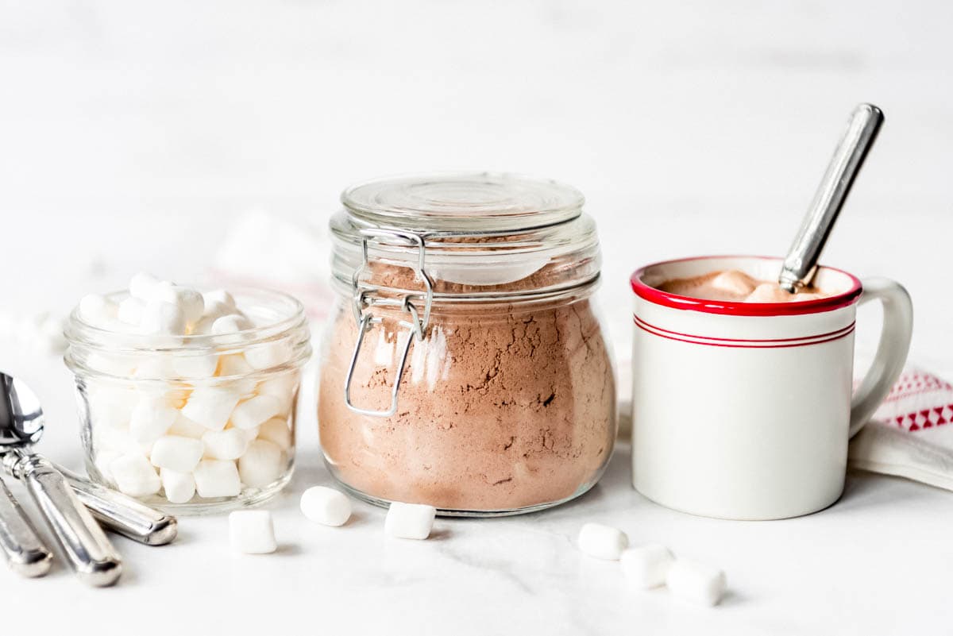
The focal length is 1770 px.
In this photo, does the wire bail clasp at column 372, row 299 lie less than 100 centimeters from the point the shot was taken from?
yes
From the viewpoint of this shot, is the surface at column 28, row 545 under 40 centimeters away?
no
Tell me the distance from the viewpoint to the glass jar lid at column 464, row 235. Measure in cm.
Estimated at 62 centimeters.
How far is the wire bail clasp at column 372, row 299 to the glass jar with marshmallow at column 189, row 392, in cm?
About 8 centimeters apart.
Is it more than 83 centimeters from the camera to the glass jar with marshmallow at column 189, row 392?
no
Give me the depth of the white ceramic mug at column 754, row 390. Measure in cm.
About 64 centimeters from the camera.
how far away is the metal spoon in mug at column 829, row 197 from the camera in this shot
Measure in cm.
About 66 centimeters from the camera.
